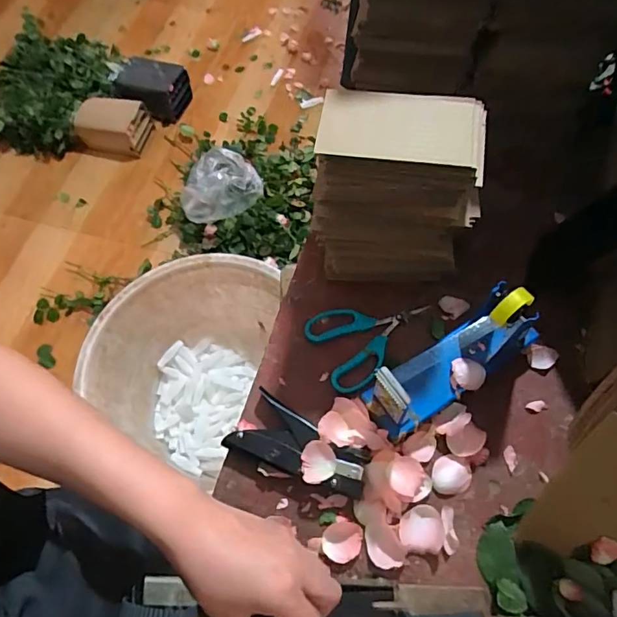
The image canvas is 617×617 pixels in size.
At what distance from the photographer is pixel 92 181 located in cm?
185.5

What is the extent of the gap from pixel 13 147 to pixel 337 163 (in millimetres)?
1936

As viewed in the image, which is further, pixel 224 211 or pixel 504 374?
pixel 224 211

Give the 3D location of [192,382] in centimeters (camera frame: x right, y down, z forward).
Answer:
(-31.9, 20.6, 138.1)

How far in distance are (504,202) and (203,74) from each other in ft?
5.424

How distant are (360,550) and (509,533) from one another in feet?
0.486

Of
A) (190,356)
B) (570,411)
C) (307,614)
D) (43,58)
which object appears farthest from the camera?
(43,58)

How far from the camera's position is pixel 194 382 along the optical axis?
4.533 feet

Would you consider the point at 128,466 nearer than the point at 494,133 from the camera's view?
Yes

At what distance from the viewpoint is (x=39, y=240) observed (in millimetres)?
1784

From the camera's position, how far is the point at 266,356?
597 millimetres

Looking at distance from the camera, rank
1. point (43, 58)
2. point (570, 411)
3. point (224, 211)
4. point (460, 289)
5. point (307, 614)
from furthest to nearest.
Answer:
point (43, 58), point (224, 211), point (460, 289), point (570, 411), point (307, 614)

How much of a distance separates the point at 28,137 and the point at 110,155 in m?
0.304

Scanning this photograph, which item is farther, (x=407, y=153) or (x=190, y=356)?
(x=190, y=356)

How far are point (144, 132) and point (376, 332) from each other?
158.7 centimetres

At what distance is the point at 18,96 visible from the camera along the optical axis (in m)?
1.871

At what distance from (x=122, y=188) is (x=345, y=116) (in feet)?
5.210

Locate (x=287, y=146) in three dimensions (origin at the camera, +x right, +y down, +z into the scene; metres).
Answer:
(-0.078, -0.616, 1.870)

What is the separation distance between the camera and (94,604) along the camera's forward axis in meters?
0.373

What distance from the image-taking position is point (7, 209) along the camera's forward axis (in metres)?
1.858

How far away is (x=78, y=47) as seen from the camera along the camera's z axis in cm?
187.1

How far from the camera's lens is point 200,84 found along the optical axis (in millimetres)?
1986

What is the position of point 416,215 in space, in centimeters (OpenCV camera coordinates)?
(11.3, -9.7, 50.6)
